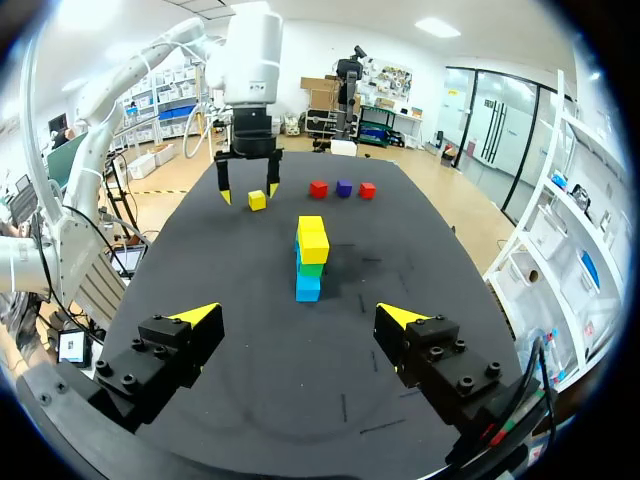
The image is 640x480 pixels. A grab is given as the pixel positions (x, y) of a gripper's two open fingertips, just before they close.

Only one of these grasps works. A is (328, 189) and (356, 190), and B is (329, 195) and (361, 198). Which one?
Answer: A

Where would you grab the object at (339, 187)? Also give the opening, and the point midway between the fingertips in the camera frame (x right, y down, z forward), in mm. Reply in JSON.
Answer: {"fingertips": [[330, 189], [356, 192]], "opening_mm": 67, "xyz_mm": [94, -106, 525]}

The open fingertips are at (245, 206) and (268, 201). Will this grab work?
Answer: Yes

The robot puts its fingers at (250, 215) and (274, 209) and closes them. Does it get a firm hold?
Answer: No

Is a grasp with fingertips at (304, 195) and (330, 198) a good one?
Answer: No

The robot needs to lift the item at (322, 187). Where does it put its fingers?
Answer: [[305, 190], [330, 193]]

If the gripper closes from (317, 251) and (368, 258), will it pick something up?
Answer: No

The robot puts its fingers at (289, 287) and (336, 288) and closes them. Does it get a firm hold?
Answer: No

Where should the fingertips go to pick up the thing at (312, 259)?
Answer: [[291, 251], [332, 253]]

